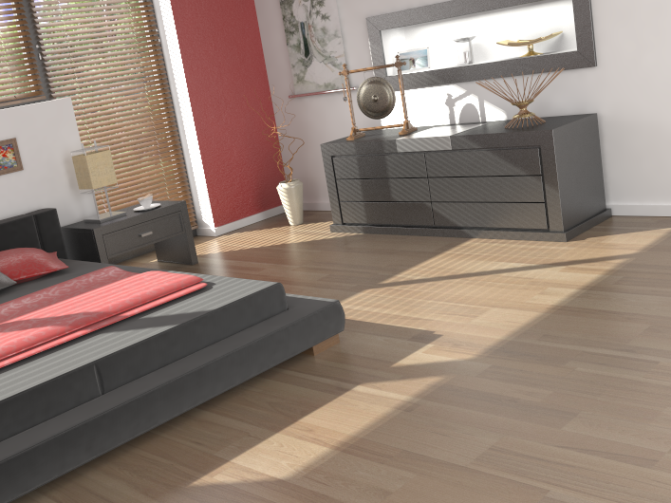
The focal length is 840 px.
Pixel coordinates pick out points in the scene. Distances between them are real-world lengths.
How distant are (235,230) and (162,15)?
166 cm

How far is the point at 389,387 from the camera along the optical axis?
10.1 ft

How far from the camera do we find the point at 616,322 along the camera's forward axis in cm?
335

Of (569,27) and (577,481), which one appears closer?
(577,481)

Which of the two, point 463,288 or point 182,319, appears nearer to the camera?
point 182,319

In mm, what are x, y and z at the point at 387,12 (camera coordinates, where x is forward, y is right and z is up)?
(5642, 348, 1600)

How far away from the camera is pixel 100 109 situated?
18.7 feet

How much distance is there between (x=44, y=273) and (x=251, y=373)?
5.48 ft

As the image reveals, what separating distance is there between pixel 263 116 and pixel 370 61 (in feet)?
3.66

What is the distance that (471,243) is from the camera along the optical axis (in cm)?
487

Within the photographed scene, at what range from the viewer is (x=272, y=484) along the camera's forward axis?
8.22 feet

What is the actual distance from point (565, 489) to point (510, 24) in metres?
3.74

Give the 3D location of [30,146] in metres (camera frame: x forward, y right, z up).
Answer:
(5.07, -1.87, 0.65)

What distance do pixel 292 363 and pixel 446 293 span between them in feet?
3.10

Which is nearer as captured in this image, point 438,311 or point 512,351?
point 512,351

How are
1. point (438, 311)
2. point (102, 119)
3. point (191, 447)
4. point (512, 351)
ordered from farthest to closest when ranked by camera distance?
1. point (102, 119)
2. point (438, 311)
3. point (512, 351)
4. point (191, 447)

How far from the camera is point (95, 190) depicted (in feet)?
18.7

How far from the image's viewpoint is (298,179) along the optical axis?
6.14m

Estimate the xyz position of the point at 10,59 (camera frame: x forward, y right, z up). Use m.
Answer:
(5.23, -2.06, 1.22)

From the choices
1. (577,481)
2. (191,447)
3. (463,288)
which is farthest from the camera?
(463,288)

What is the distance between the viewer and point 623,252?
4.22 metres

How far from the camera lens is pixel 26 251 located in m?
4.43

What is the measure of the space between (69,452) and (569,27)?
152 inches
